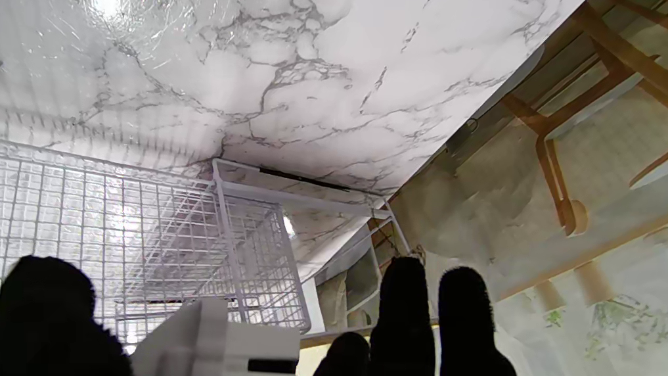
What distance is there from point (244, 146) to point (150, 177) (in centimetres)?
9.2

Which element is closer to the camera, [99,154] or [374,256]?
[99,154]

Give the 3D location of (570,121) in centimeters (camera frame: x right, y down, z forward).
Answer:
(32.9, -9.1, 52.7)

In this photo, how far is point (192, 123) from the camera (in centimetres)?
29.2

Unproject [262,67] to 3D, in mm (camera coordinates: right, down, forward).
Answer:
(-54, -89, 272)

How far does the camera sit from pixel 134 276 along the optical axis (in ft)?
1.496

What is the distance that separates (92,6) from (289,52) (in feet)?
0.407

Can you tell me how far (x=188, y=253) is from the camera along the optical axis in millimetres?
449

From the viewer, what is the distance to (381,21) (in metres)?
0.273

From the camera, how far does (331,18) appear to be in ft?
0.846

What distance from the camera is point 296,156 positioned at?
14.55 inches

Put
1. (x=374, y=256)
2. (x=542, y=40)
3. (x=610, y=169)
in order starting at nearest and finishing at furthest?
(x=542, y=40), (x=610, y=169), (x=374, y=256)

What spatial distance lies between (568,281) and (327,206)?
0.340 m

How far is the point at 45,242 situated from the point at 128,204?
99 millimetres

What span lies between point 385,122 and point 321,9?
0.478 feet

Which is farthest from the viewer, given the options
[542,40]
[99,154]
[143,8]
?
[542,40]

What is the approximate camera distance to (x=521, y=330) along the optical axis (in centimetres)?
52.4

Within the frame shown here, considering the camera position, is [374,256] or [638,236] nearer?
[638,236]

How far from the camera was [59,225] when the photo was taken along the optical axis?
0.325 meters

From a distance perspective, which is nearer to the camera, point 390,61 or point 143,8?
point 143,8

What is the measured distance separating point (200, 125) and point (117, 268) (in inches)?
10.23

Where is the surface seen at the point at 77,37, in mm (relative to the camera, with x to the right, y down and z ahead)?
(-153, -89, 210)

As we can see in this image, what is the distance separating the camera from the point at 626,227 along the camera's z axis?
0.443 metres
